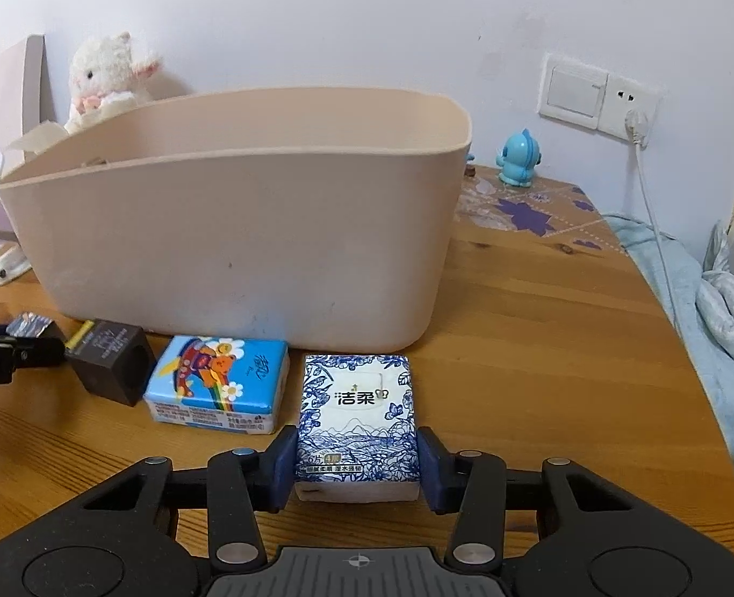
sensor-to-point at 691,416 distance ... 18.6 cm
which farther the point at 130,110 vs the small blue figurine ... The small blue figurine
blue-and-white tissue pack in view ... Yes
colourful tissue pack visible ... Yes
